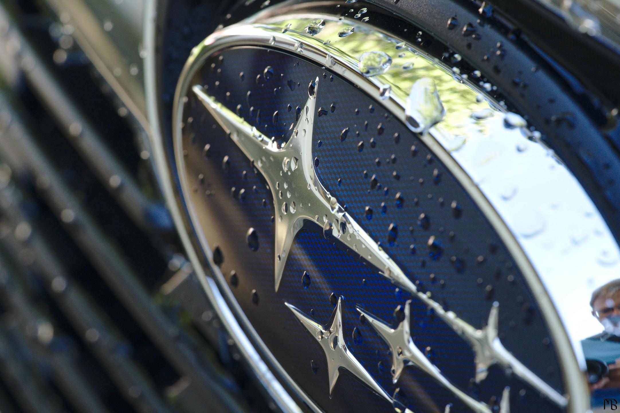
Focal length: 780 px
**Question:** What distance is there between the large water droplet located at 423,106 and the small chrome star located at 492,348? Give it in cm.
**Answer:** about 4.1 centimeters

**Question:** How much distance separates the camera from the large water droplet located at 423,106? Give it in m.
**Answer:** about 0.129 meters

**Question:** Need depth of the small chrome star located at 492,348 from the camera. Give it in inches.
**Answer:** about 4.9 inches

